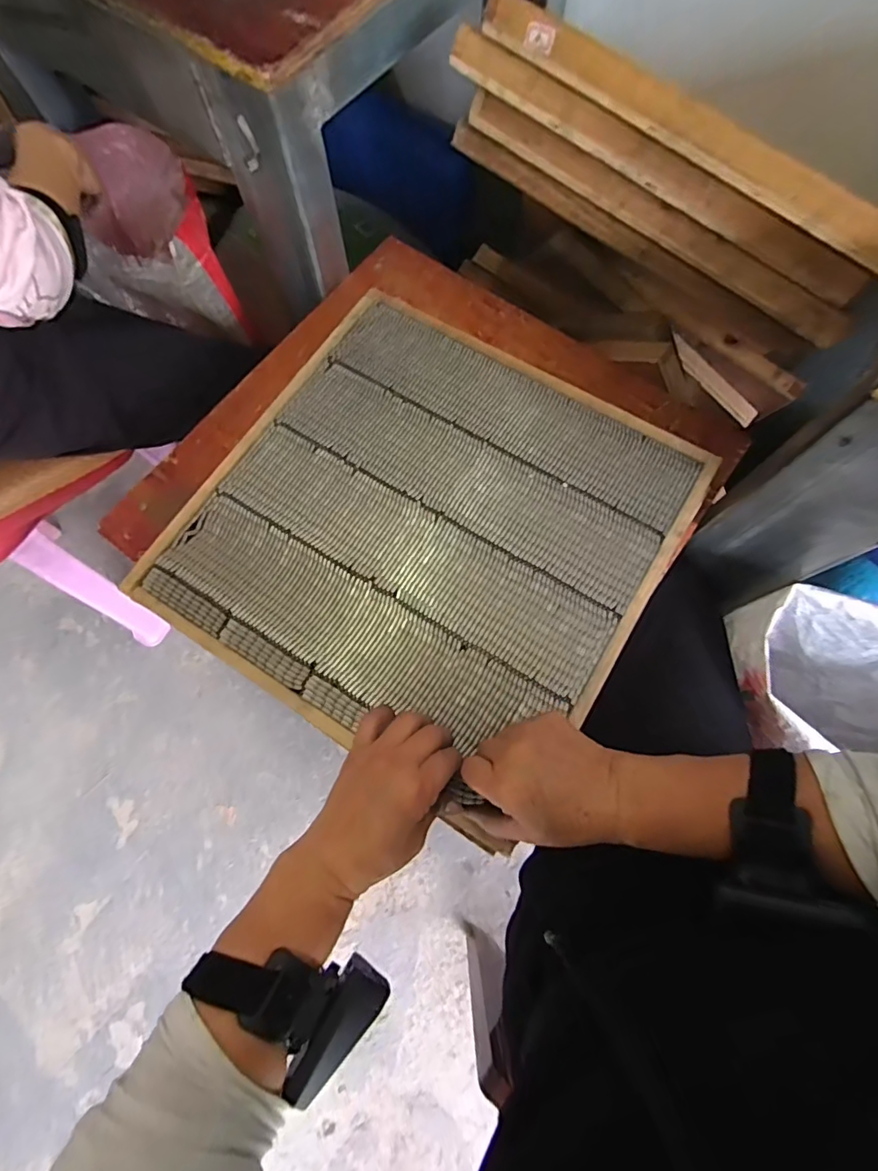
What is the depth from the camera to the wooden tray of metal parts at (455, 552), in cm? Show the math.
Opposite edges: (234, 446), (614, 665)
Actual size across the line of sight ≈ 40.1 cm
Size in the image = √((614 − 234)² + (665 − 446)²) = 439 px
Focal length ≈ 510 px
Distance = focal length × actual size ÷ size in the image = 510 × 40.1 ÷ 439 = 46.6 cm
